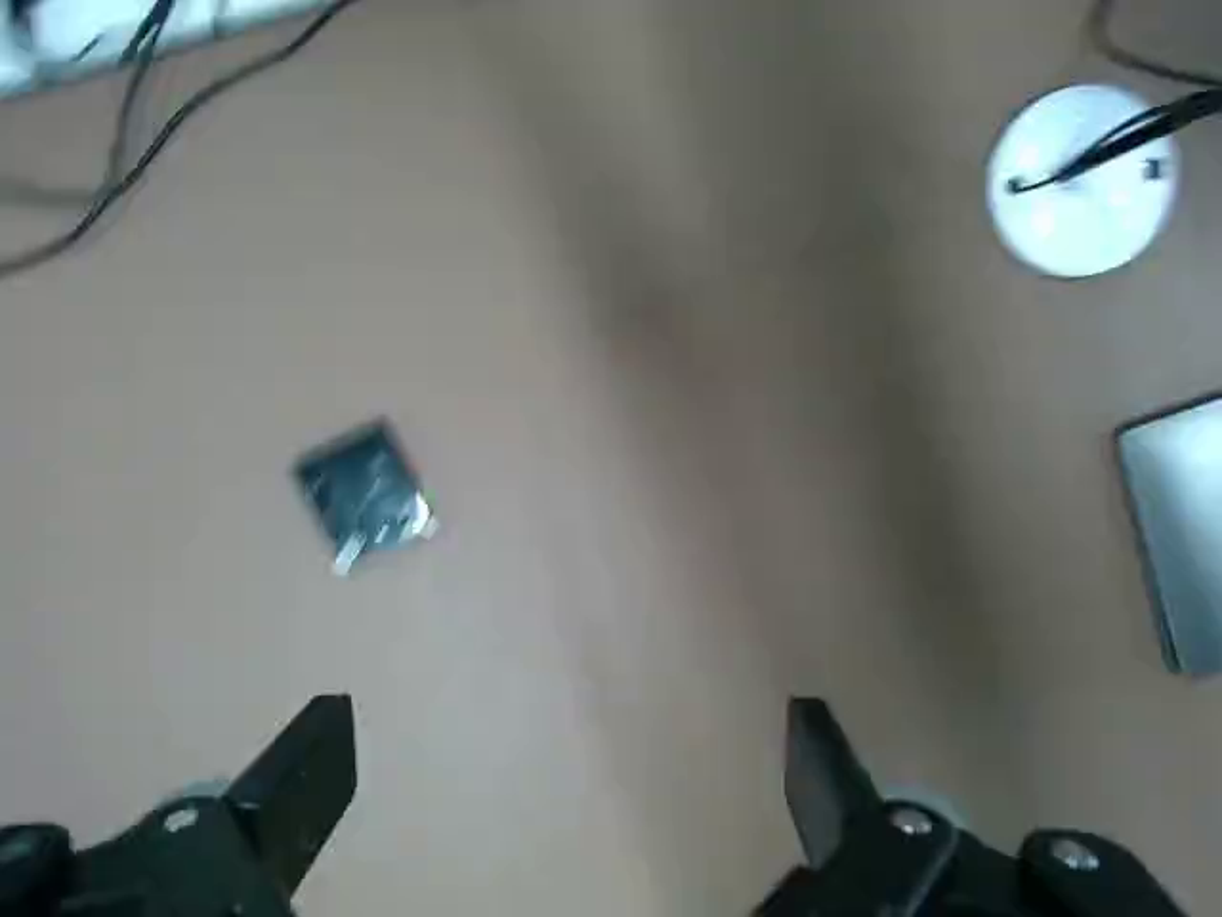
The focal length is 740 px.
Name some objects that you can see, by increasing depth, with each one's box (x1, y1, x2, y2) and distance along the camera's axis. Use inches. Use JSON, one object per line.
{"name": "white round lamp base", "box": [987, 84, 1178, 277], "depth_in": 22.1}
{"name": "silver laptop", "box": [1117, 395, 1222, 676], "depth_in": 23.0}

